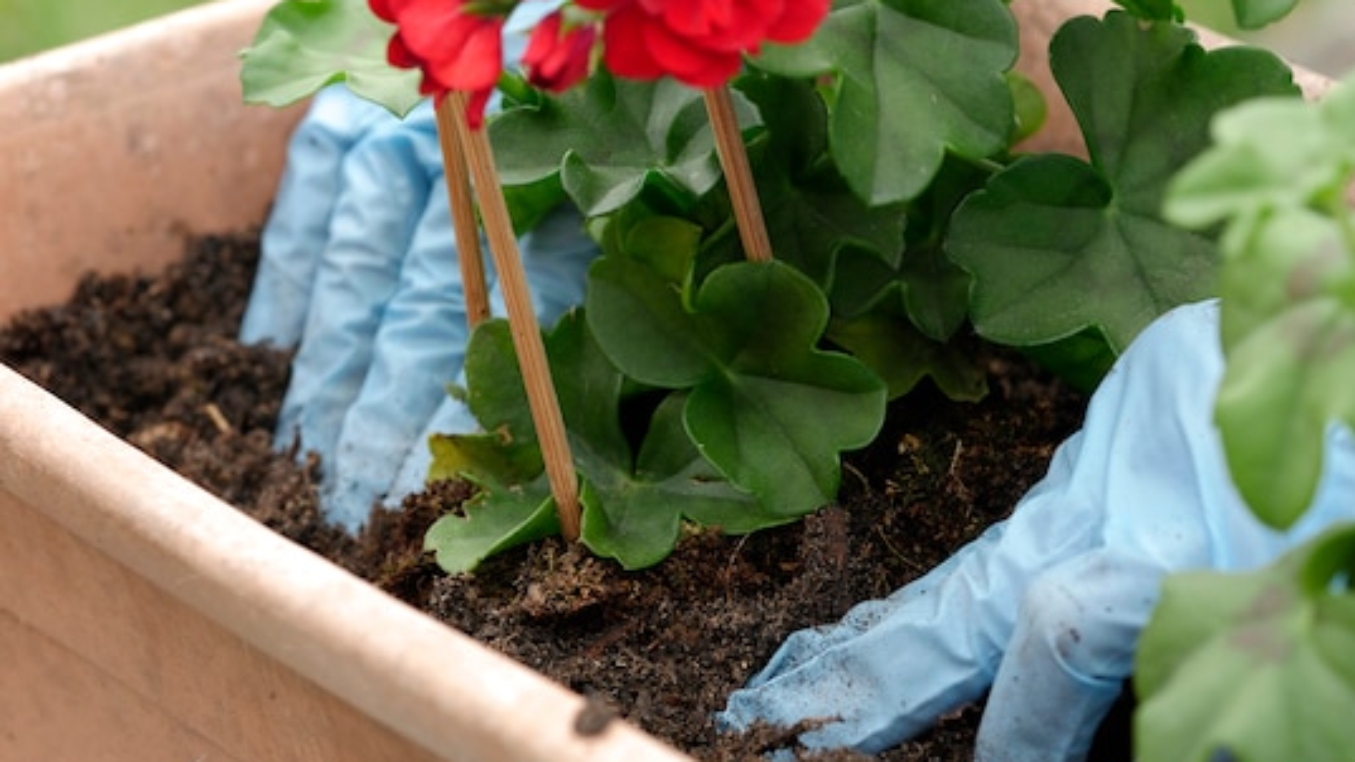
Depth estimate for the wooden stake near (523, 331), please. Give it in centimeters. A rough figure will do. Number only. 65
